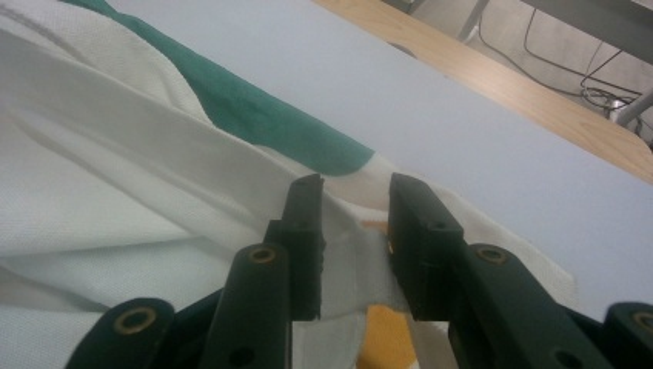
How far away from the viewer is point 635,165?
299 mm

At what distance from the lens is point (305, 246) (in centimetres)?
7.5

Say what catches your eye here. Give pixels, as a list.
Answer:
- green band [262, 116]

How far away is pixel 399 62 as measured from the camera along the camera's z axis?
28.4 cm

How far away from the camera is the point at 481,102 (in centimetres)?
27.5

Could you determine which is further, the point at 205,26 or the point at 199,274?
the point at 205,26

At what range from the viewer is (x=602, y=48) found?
1.73m

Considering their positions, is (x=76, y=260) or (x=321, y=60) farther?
(x=321, y=60)

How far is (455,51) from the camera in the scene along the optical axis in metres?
0.35

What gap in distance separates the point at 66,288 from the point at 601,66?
2.14 metres

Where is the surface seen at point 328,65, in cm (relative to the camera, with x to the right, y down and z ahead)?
(0.2, -9.4, 26.4)

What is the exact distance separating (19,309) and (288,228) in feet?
0.35

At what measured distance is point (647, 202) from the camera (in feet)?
0.80

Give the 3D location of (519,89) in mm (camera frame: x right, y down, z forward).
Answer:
(192, -94, 330)

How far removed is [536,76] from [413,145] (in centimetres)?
161.0

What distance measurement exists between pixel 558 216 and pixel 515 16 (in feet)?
6.48

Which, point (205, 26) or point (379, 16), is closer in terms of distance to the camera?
point (205, 26)

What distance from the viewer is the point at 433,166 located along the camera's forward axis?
225 millimetres
